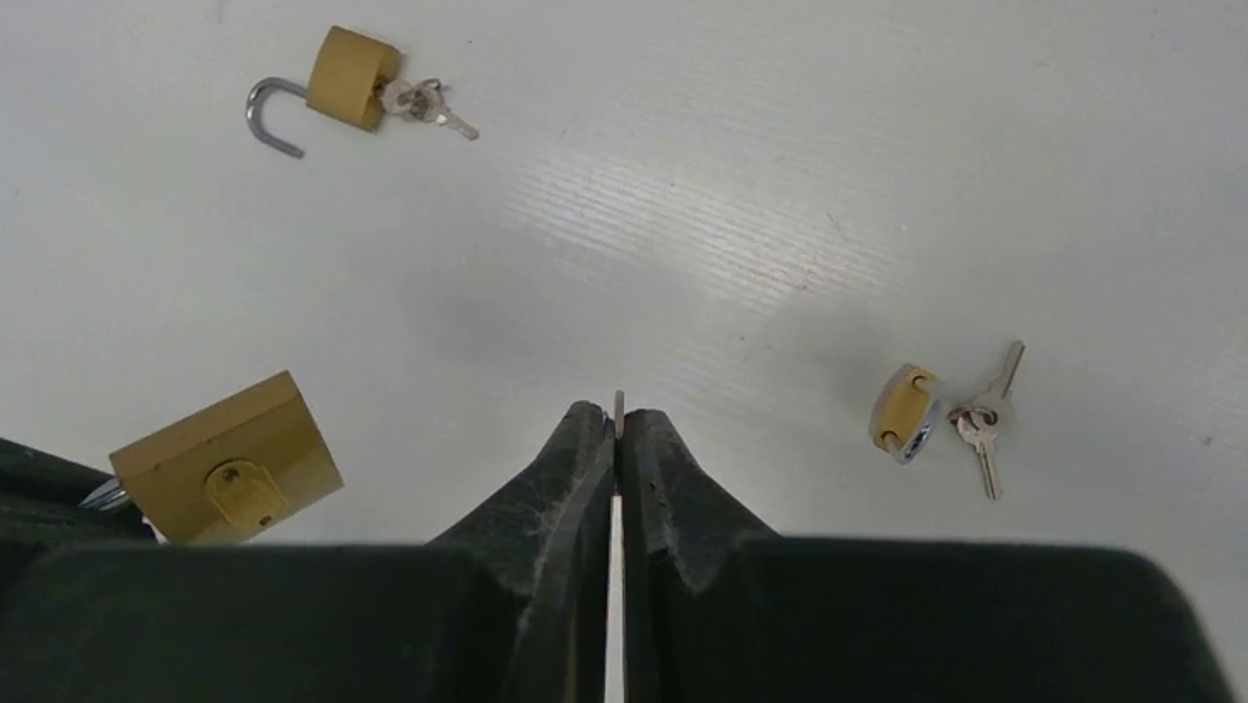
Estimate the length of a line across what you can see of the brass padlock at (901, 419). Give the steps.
True span ≈ 2.9 cm
Edge pixels: (884, 448), (930, 374)
Span in pixels = √((930 − 884)² + (448 − 374)²) = 87 px
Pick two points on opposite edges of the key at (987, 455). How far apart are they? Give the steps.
True span ≈ 3.1 cm
Edge pixels: (968, 411), (1001, 487)
Span in pixels = √((1001 − 968)² + (487 − 411)²) = 83 px
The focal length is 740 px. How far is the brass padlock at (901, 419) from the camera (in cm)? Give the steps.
Distance from the camera = focal length × true span / span in pixels = 740 × 2.9 / 87 = 24.7 cm
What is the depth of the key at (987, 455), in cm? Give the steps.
Distance from the camera = focal length × true span / span in pixels = 740 × 3.1 / 83 = 27.6 cm
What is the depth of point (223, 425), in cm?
16.3
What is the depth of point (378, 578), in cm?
3.4
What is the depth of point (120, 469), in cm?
15.3
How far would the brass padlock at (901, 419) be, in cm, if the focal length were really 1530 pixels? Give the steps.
Distance from the camera = focal length × true span / span in pixels = 1530 × 2.9 / 87 = 51.0 cm
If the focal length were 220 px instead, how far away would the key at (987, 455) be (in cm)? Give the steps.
Distance from the camera = focal length × true span / span in pixels = 220 × 3.1 / 83 = 8.2 cm
